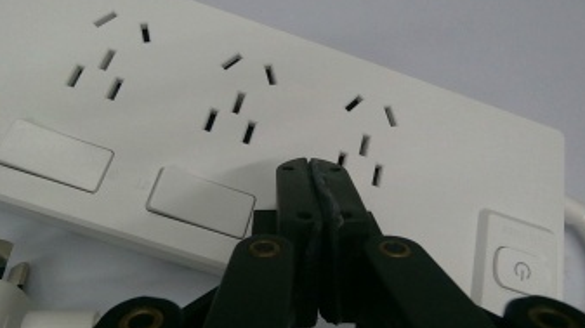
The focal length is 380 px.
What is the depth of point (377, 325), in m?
0.07
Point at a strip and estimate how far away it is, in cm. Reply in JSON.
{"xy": [176, 59], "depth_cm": 12.5}
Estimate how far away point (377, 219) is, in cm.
11.9
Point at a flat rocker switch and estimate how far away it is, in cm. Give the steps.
Pixel: (200, 202)
Endpoints: (194, 224), (209, 181)
Size in the image = √((209 − 194)² + (224 − 181)²) = 46 px
True size ≈ 1.3 cm
Depth = focal length × true size / size in the image = 380 × 1.3 / 46 = 10.7 cm
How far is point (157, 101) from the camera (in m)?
0.12
